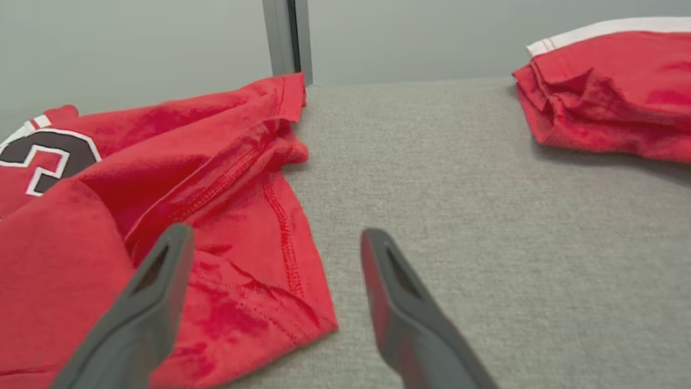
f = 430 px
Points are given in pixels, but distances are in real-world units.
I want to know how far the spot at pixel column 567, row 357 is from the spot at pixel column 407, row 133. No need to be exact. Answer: 17 cm
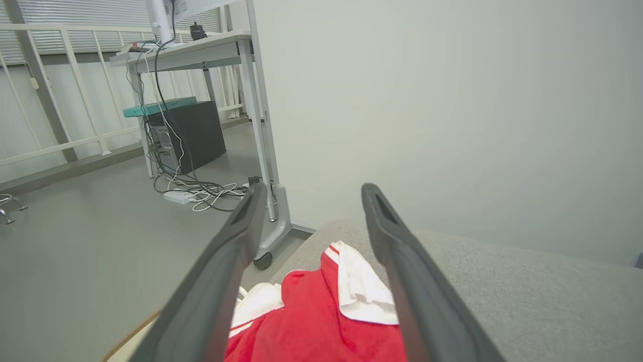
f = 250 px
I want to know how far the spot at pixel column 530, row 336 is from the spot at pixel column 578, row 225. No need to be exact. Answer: 46 cm
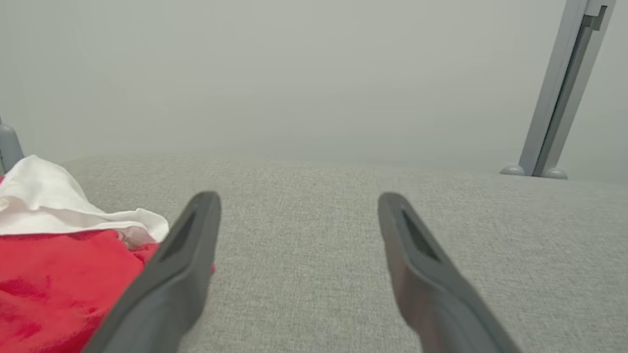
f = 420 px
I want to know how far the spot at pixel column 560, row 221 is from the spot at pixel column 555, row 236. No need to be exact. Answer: 3 cm
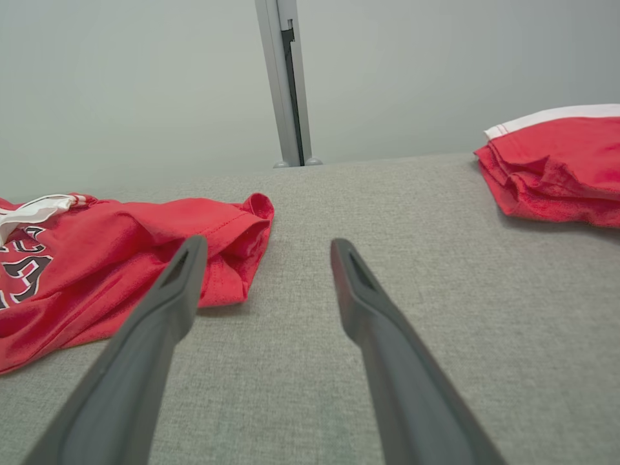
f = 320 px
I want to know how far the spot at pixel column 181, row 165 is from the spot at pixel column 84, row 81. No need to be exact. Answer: 25 cm
